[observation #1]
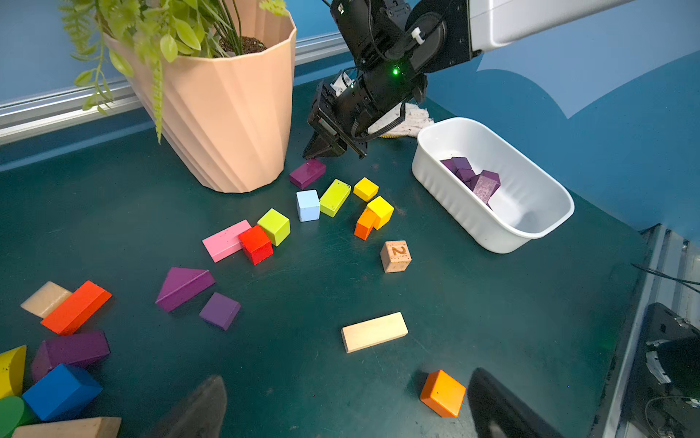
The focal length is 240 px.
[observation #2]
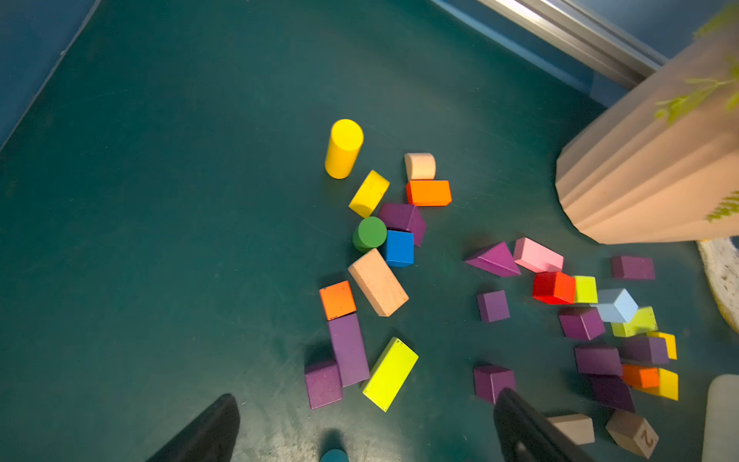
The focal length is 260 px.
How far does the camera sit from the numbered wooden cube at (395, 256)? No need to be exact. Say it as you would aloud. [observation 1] thirty-two centimetres
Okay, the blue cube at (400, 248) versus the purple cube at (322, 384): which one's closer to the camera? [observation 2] the purple cube
